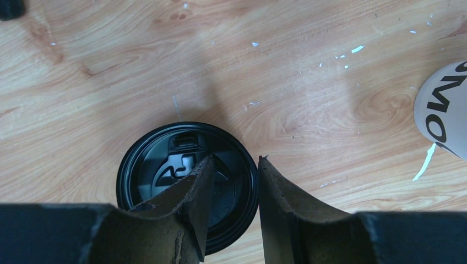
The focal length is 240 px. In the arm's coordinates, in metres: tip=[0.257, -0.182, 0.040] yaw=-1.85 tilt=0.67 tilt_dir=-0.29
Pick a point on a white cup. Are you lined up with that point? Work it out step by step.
White cup: at (440, 108)
Spot straight below the gripper: (235, 158)
Error right in the image ≈ 0.127 m
Error up in the image ≈ 0.034 m
Image right, in the arm's axes = (cos(yaw), sin(yaw)) = (cos(-1.85), sin(-1.85)) = (-0.276, -0.961)
Image up, in the arm's axes = (-sin(yaw), cos(yaw)) = (0.961, -0.276)
Move = error right × image right + error up × image up = 0.127 × (-0.276, -0.961) + 0.034 × (0.961, -0.276) = (-0.002, -0.131) m
Target = tip + move = (0.257, -0.182) + (-0.002, -0.131) = (0.255, -0.313) m
Distance to move = √((-0.002)² + (-0.131)²) = 0.131 m
Lined up (within 0.02 m)? 0.131 ≥ 0.02, so no
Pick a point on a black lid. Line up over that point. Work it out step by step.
Black lid: at (162, 157)
Spot straight below the gripper: (235, 158)
Error right in the image ≈ -0.048 m
Error up in the image ≈ -0.001 m
Image right, in the arm's axes = (cos(yaw), sin(yaw)) = (cos(-1.85), sin(-1.85)) = (-0.276, -0.961)
Image up, in the arm's axes = (-sin(yaw), cos(yaw)) = (0.961, -0.276)
Move = error right × image right + error up × image up = -0.048 × (-0.276, -0.961) + (-0.001) × (0.961, -0.276) = (0.012, 0.046) m
Target = tip + move = (0.257, -0.182) + (0.012, 0.046) = (0.269, -0.136) m
Distance to move = √(0.012² + 0.046²) = 0.048 m
Lined up before moving (within 0.02 m)? 0.048 ≥ 0.02, so no
